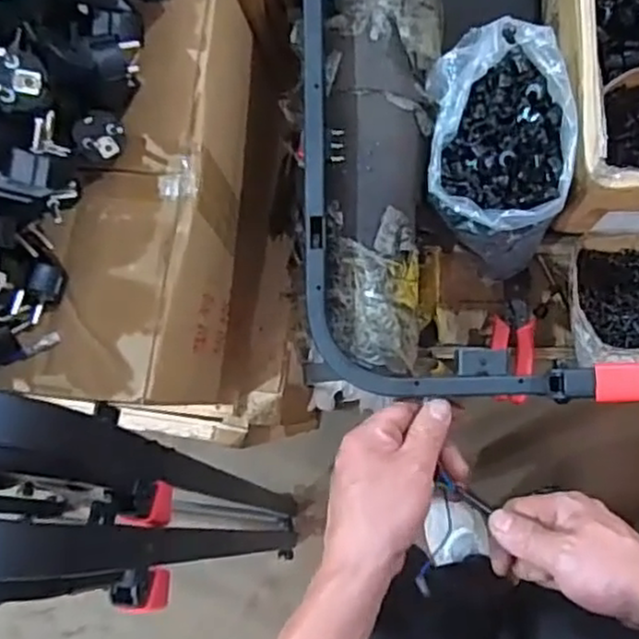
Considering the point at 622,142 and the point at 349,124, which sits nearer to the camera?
the point at 349,124

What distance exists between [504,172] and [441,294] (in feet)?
0.72

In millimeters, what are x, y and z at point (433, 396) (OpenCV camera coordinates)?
(91, 58, 536)

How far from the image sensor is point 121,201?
556mm

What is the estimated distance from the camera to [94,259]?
54.9 cm

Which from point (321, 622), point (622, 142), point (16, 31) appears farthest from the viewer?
point (622, 142)

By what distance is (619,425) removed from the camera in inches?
51.46

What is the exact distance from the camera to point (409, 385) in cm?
53.5

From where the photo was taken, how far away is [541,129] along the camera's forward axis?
58.2 centimetres

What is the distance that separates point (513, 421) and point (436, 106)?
0.84 metres

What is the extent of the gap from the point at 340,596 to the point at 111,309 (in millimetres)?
256

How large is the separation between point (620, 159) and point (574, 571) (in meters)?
0.44

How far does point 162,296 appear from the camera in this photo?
1.745 feet

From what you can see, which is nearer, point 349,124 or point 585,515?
point 585,515

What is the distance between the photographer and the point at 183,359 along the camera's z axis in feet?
1.88

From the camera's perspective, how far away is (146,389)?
52.6 centimetres

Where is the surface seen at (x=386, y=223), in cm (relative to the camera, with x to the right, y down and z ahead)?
(5.9, -8.0, 57.9)

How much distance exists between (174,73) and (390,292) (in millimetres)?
232

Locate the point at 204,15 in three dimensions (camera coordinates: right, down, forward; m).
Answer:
(-0.080, -0.228, 0.548)

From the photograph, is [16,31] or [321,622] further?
[16,31]

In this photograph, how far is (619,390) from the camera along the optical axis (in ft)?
1.57

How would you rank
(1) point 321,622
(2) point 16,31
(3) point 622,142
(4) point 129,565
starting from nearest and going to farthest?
(1) point 321,622, (2) point 16,31, (4) point 129,565, (3) point 622,142

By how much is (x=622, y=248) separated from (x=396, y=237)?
29.0 centimetres
